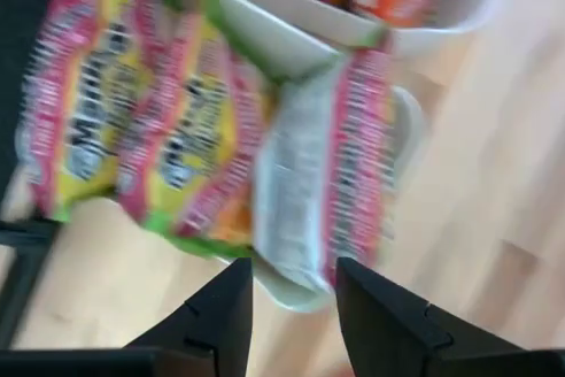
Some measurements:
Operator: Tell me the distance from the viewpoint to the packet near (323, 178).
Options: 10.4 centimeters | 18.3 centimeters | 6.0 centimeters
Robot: 18.3 centimeters
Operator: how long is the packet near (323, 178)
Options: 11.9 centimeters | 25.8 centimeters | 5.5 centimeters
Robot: 11.9 centimeters
